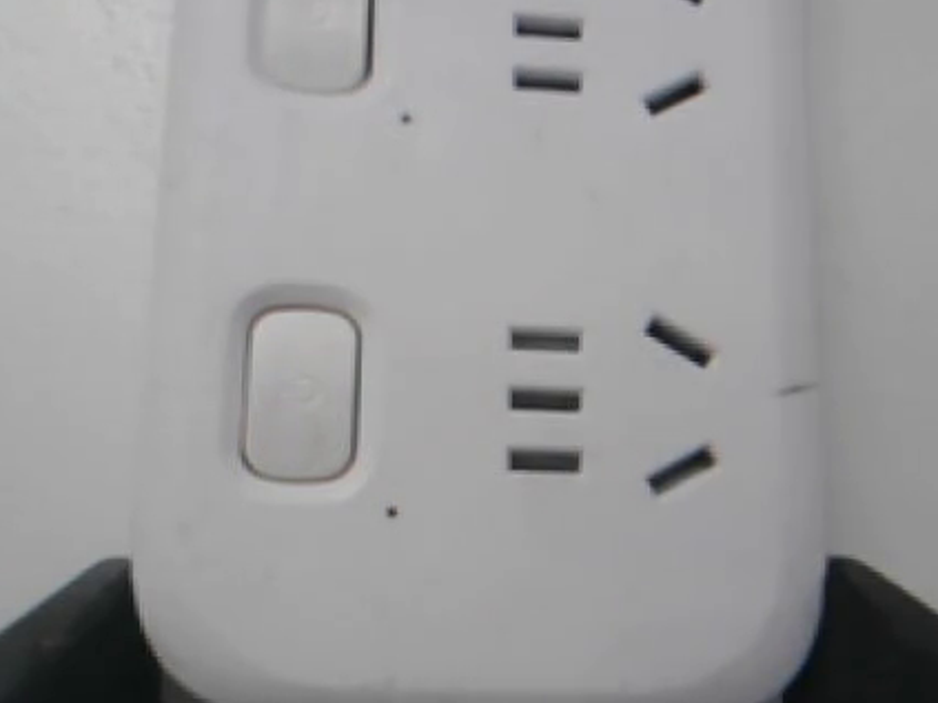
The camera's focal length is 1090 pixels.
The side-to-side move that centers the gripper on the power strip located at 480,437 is 0.001 m left.
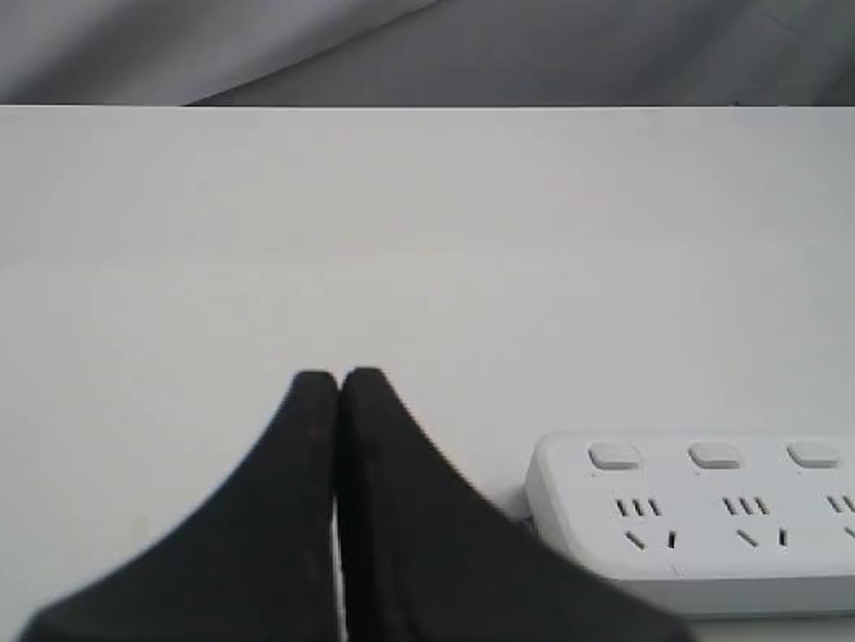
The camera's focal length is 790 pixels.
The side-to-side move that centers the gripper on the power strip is 0.137 m right.
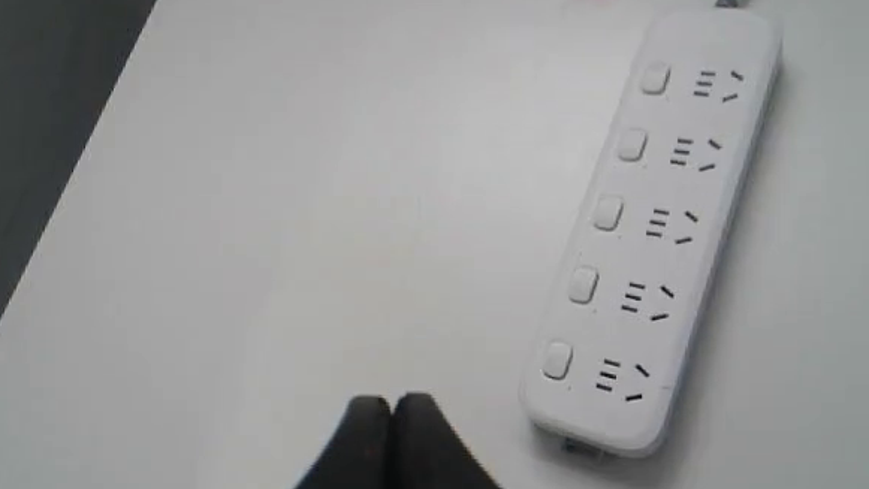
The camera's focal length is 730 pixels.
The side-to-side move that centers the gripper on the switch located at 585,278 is 0.101 m right.
